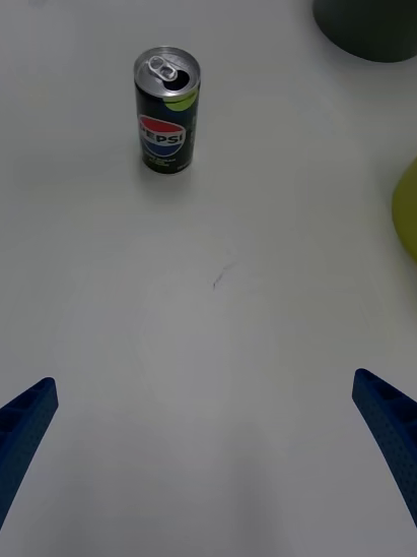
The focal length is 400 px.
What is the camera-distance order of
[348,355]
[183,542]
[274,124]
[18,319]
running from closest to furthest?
[183,542] → [18,319] → [348,355] → [274,124]

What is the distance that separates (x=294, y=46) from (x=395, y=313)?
1.088ft

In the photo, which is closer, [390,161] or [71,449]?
[71,449]

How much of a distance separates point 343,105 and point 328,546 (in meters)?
0.42

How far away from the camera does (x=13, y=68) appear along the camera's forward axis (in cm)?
39.9

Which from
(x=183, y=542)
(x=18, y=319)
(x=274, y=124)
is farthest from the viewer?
(x=274, y=124)

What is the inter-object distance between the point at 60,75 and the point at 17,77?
0.04 meters

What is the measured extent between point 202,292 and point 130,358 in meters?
0.08

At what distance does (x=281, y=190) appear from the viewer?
394 mm

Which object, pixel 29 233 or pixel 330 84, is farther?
pixel 330 84

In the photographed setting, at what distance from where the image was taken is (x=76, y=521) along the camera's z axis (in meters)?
0.27

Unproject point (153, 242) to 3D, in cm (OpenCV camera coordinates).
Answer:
(-4.9, -3.2, 35.3)

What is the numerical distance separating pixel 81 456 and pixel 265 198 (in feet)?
0.89

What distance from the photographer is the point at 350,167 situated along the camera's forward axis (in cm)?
41.6

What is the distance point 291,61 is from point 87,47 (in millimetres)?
231

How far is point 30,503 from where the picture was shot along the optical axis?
269mm

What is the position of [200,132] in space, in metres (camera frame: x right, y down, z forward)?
(-0.008, -0.148, 0.404)

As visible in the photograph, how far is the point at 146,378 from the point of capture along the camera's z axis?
1.021 feet

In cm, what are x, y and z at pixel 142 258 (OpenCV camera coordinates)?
(-5.7, -1.7, 34.6)

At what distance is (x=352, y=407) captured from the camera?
33.1 centimetres

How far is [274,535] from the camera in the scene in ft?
0.95

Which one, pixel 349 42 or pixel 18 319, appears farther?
pixel 349 42

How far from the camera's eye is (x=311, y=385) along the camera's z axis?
0.33 meters
